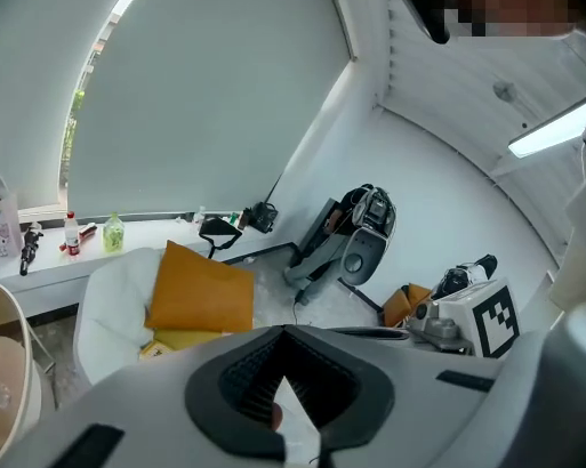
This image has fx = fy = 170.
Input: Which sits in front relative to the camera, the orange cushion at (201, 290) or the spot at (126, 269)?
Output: the spot at (126, 269)
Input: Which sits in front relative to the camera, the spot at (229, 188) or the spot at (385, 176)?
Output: the spot at (229, 188)
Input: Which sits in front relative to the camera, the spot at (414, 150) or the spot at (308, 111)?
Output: the spot at (308, 111)
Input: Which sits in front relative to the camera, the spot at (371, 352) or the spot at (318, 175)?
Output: the spot at (371, 352)
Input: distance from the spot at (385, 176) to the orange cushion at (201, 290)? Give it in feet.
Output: 8.6 ft
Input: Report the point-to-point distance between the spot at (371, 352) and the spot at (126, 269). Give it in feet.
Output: 2.5 ft
